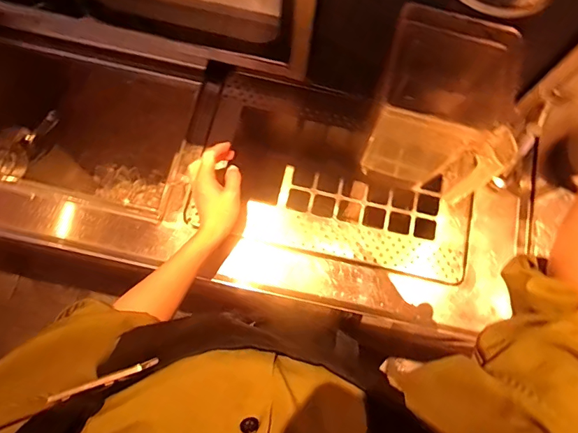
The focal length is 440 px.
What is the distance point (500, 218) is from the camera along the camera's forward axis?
67.3 centimetres

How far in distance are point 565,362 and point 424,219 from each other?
40.4cm

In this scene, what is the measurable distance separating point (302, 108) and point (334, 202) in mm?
171

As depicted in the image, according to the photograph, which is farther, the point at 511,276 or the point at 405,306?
the point at 405,306

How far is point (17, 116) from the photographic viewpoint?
83.0cm

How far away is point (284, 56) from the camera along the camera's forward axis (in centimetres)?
66.2

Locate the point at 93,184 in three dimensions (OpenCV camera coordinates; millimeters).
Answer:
(-446, -73, 1008)

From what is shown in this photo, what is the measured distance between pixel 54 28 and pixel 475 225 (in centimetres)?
82.0

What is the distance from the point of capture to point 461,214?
2.206 feet

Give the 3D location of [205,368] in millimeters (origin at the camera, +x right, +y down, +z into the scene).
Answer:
(-56, 102, 296)

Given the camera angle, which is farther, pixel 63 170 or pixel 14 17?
pixel 63 170

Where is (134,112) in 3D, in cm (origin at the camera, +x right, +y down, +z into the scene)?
(-36.4, -24.5, 104.0)

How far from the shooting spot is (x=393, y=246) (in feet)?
2.144

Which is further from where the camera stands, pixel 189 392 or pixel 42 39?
pixel 42 39

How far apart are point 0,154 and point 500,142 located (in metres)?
0.844

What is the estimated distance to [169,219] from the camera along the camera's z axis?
0.653 meters

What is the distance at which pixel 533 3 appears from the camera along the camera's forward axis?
1.148 feet

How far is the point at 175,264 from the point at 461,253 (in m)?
0.417

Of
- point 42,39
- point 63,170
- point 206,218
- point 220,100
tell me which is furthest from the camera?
point 63,170

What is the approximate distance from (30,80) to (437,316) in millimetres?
811

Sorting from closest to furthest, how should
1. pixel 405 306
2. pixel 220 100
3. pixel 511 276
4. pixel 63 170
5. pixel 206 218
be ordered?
pixel 511 276
pixel 206 218
pixel 405 306
pixel 220 100
pixel 63 170

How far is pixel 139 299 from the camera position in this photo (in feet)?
1.618

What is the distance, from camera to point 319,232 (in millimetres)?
657
